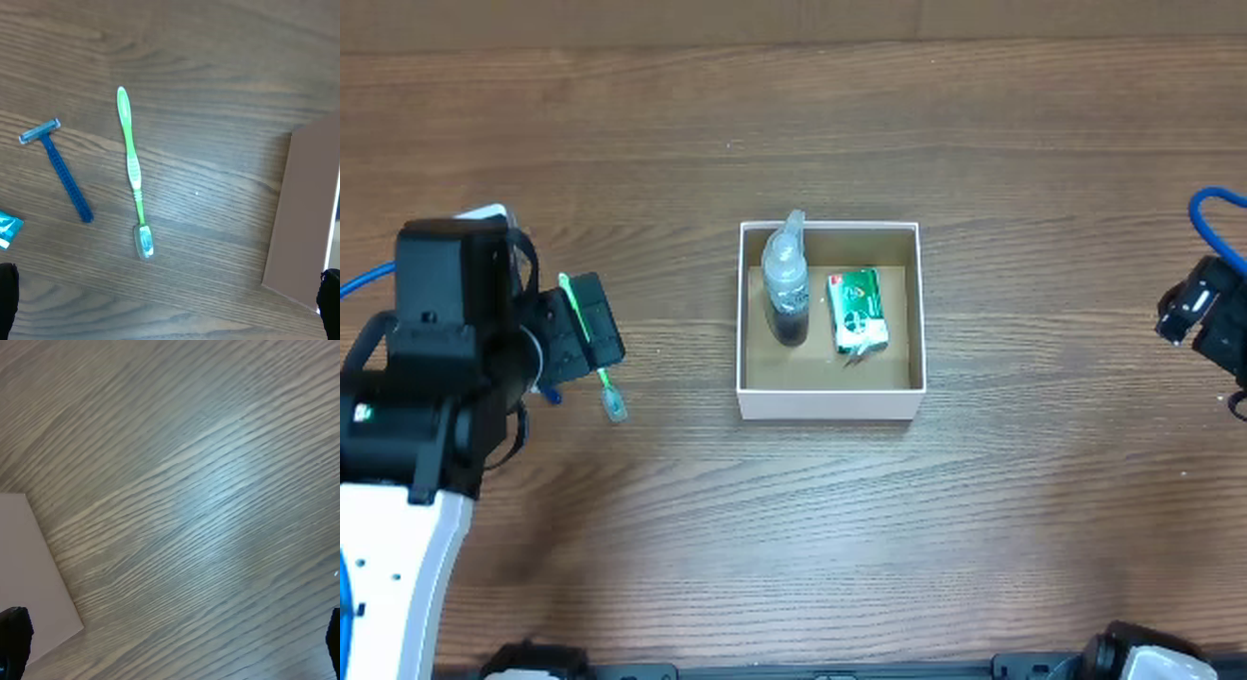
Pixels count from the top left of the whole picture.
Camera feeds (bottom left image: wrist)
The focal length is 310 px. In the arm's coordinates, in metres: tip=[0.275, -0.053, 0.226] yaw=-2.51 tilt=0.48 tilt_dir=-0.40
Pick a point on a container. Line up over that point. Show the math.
Container: pixel (15, 566)
Where the gripper would land: (235, 540)
Offset right in the image: about -0.222 m
Offset up in the image: about -0.029 m
Image right, in the arm's axes = (cos(yaw), sin(yaw)) = (cos(-2.51), sin(-2.51)) = (-0.807, -0.590)
Image up, in the arm's axes = (-sin(yaw), cos(yaw)) = (0.590, -0.807)
Move = offset right * image right + offset up * image up = -0.222 * (-0.807, -0.590) + (-0.029) * (0.590, -0.807) = (0.162, 0.154) m
Target = tip + move = (0.275, -0.053) + (0.162, 0.154) = (0.437, 0.101) m
Length of the move = sqrt(0.162^2 + 0.154^2) = 0.224 m
Lined up already (within 0.02 m)? 0.224 >= 0.02, so no
